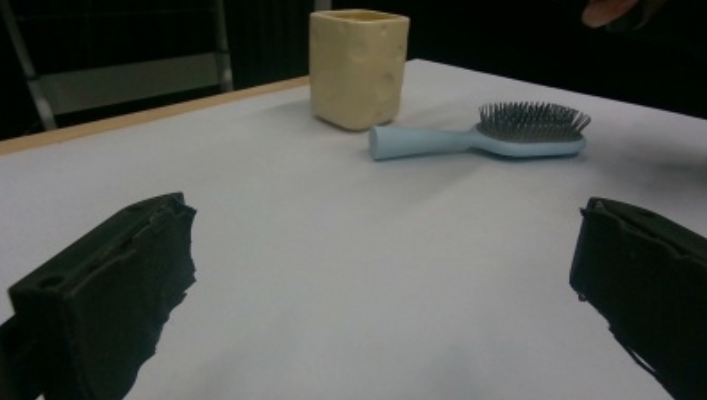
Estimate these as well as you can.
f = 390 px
distance between the brush at (479, 140) and the surface at (124, 236) (m):
0.35
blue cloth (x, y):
can't see any blue cloth
